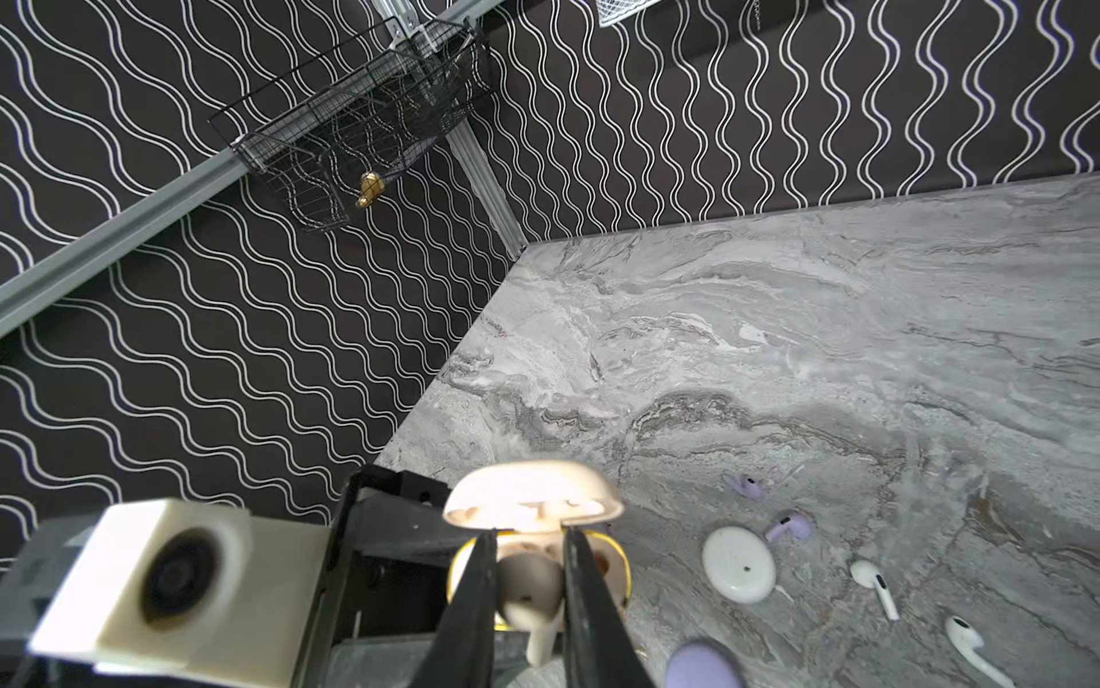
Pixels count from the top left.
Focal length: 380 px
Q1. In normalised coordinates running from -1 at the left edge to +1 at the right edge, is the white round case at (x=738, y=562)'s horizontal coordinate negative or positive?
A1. positive

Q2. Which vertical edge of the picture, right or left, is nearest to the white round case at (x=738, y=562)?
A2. right

